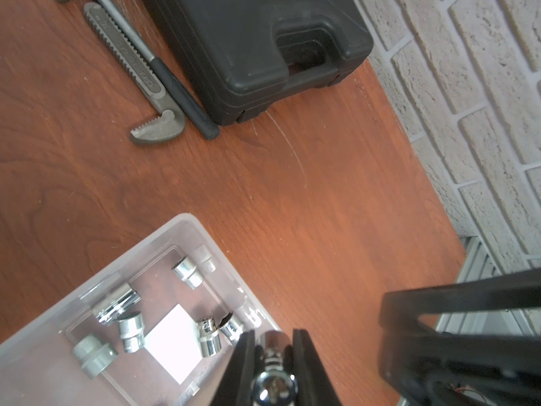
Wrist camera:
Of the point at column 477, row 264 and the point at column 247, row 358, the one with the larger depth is the point at column 477, row 264.
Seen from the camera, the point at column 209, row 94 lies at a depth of twenty-one centimetres.
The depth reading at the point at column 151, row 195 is twenty centimetres.
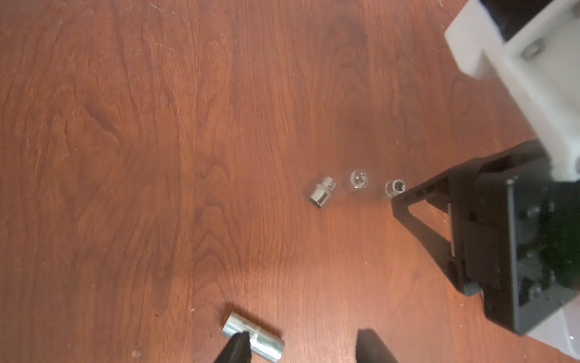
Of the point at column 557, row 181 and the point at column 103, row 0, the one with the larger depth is the point at column 103, row 0.
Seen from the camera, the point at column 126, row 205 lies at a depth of twenty centimetres.
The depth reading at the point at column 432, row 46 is twenty-nine centimetres.
